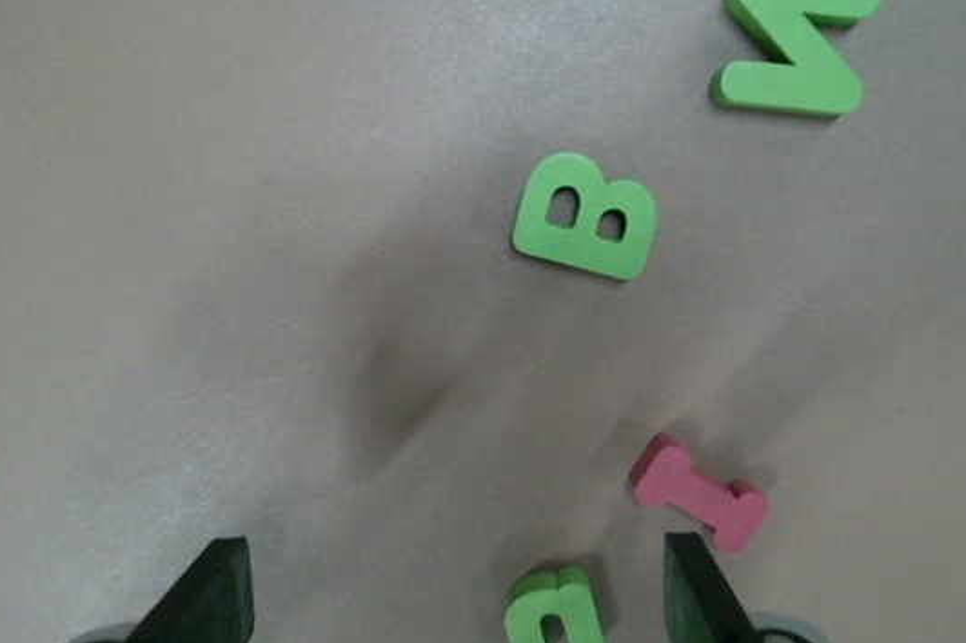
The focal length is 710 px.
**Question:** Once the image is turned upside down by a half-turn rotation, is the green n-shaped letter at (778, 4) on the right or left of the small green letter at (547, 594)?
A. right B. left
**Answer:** B

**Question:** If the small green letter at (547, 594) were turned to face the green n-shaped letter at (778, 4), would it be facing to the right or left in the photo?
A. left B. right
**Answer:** B

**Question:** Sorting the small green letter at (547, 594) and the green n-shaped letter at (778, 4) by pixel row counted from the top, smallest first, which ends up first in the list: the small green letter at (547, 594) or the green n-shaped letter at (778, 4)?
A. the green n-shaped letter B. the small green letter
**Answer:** A

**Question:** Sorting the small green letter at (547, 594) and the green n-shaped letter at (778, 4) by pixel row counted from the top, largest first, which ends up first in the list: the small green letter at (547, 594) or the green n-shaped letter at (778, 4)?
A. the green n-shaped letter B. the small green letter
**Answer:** B

